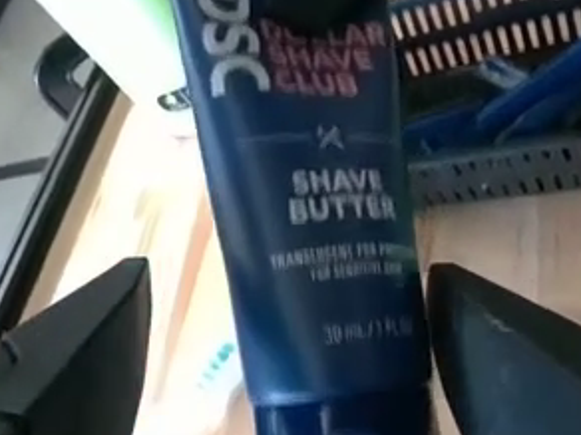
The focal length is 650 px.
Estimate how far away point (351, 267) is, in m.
0.10
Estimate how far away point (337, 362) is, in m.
0.10
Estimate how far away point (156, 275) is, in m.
0.39
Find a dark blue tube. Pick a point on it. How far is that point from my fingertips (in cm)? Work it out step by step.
Where the fingertips would meet: at (293, 303), depth ~ 11.0 cm
Dark blue tube: at (307, 225), depth ~ 10.2 cm
Ahead = object depth - fingertip depth = 10.2 - 11.0 = -0.8 cm
Right of the fingertips ~ 0.2 cm
Down from the fingertips ~ -1.4 cm
Total distance = sqrt(ahead**2 + right**2 + down**2) = sqrt((-0.8)**2 + 0.2**2 + (-1.4)**2) = 1.6 cm
